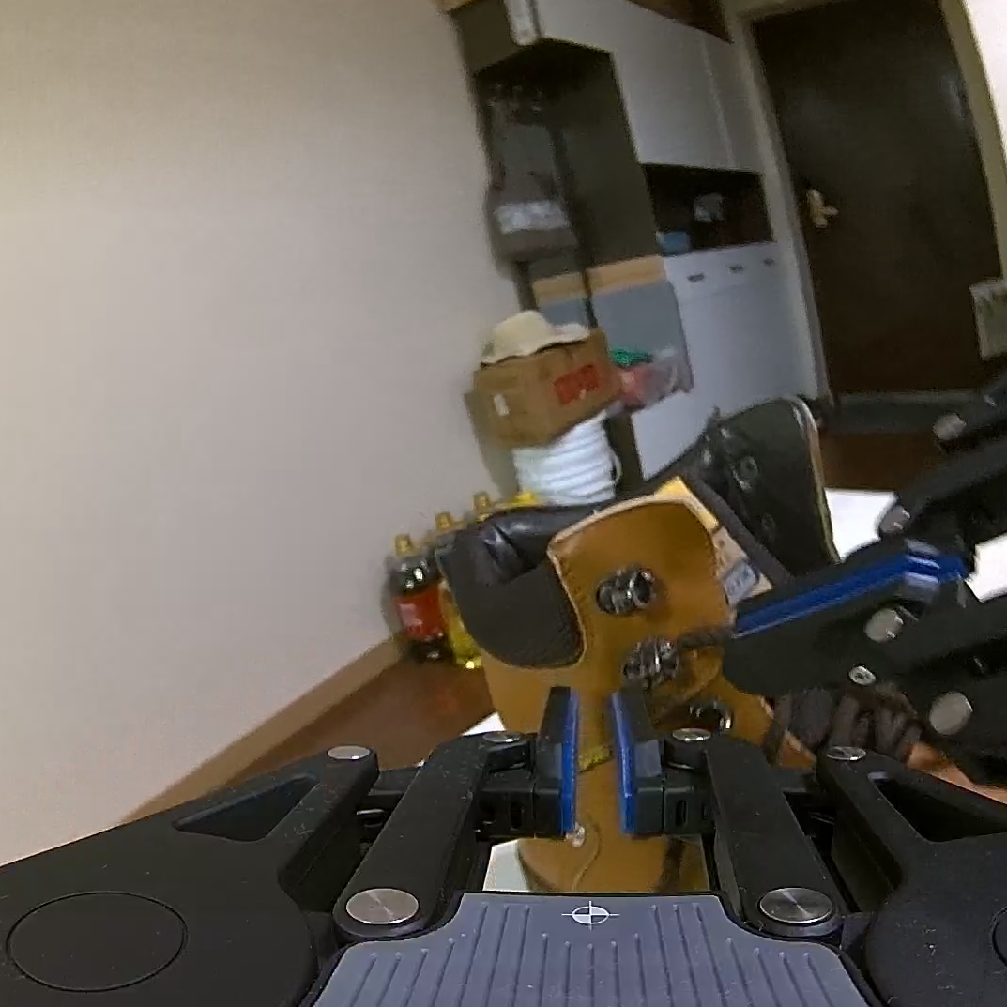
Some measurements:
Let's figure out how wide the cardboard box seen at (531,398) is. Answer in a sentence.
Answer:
The physical width of the cardboard box seen at (531,398) comes out to 1 ft.
